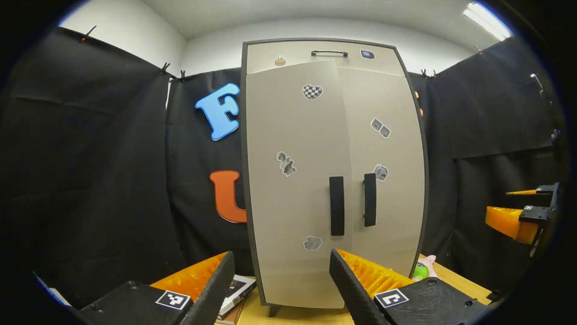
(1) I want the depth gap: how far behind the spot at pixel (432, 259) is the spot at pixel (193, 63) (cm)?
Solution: 75.6
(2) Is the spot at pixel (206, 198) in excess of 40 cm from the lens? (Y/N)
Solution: Y
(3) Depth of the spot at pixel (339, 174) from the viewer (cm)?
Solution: 40.5
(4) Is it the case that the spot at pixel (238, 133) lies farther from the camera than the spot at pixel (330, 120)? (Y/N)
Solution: Y
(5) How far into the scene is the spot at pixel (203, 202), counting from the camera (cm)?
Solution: 92.7
